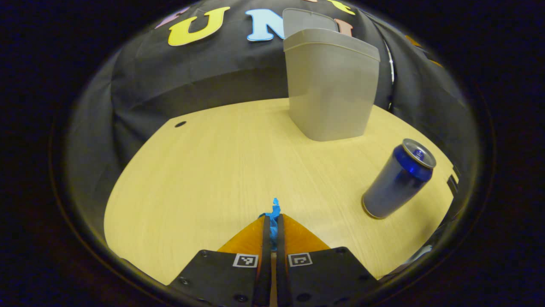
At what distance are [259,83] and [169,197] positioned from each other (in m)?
0.668

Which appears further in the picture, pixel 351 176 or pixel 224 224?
pixel 351 176

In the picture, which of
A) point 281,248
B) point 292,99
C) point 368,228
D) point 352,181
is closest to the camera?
point 281,248

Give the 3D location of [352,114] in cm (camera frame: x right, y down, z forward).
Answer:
(19.5, -10.9, 28.0)

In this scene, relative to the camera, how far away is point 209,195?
0.207 meters

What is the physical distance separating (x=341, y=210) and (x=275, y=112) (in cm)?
44.2

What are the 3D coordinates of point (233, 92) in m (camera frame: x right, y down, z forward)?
(-0.199, -0.361, 0.623)

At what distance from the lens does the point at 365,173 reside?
0.740 ft

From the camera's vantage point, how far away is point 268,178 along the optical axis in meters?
0.235

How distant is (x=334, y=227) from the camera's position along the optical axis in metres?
0.149

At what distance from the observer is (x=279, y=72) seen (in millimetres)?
584

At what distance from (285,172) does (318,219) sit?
0.112 meters

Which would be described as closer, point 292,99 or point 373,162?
point 373,162

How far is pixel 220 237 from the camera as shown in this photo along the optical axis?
0.475 feet

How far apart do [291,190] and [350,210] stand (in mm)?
103

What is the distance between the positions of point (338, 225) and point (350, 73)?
0.317 m

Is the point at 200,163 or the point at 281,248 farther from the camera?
the point at 200,163

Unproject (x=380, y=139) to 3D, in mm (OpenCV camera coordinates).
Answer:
(336, -52, 325)

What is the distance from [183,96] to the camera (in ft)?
1.840

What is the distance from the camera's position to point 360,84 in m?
0.225

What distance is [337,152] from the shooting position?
0.286m

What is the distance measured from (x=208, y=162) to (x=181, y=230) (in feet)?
0.583

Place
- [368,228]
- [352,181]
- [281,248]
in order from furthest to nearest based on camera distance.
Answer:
[352,181] → [368,228] → [281,248]
